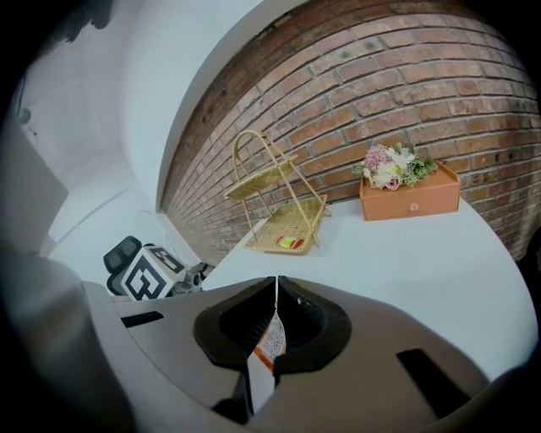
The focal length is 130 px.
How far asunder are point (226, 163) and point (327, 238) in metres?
0.588

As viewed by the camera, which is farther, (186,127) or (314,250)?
(186,127)

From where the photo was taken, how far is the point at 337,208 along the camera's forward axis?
0.424 meters

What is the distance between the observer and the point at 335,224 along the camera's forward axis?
0.359 metres

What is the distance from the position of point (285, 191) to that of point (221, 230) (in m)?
0.764

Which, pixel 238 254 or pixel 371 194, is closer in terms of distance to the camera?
pixel 371 194

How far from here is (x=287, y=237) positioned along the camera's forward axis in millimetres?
357

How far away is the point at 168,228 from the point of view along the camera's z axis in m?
2.019

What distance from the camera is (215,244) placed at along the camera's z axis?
52.17 inches

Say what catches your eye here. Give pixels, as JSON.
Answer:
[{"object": "flat sachet", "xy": [269, 343]}, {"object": "wall", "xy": [407, 92]}]

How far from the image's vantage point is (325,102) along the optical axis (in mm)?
299

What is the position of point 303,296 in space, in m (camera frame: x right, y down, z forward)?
(0.017, 0.051, 0.072)

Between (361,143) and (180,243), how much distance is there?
9.649 ft

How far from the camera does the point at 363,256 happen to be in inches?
8.77

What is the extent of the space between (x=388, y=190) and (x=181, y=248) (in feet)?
9.711

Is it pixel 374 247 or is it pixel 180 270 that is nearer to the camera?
pixel 180 270

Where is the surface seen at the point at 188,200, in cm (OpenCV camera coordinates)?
(-86.1, -13.8, 109.5)

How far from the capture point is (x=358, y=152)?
13.19 inches
